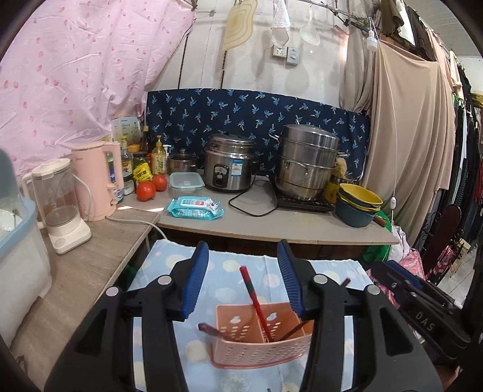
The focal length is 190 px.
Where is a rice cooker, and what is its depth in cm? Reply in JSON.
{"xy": [230, 162], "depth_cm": 82.3}
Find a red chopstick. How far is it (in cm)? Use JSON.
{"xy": [257, 306], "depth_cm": 22.4}
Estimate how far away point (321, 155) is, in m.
0.719
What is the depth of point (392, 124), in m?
0.816
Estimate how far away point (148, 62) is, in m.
0.731
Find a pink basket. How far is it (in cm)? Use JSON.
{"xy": [252, 351], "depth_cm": 18.8}
